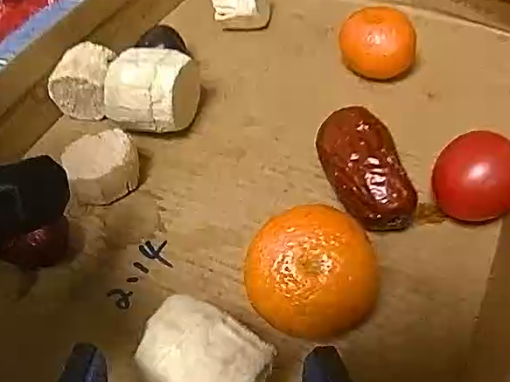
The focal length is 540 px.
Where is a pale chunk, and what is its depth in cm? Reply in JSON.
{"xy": [206, 374], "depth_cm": 12.4}
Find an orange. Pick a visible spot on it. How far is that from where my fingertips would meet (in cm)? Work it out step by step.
Where the fingertips would meet: pixel (205, 366), depth ≈ 12.9 cm
Orange: pixel (312, 272), depth ≈ 13.4 cm
Ahead = object depth - fingertip depth = 13.4 - 12.9 = 0.5 cm
Right of the fingertips ≈ 2.7 cm
Down from the fingertips ≈ -2.3 cm
Straight-line distance = sqrt(ahead^2 + right^2 + down^2) = sqrt(0.5^2 + 2.7^2 + (-2.3)^2) = 3.6 cm
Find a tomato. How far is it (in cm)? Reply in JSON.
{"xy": [478, 176], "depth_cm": 14.9}
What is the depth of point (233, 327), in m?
0.133
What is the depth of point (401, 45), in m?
0.200
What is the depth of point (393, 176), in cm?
15.8
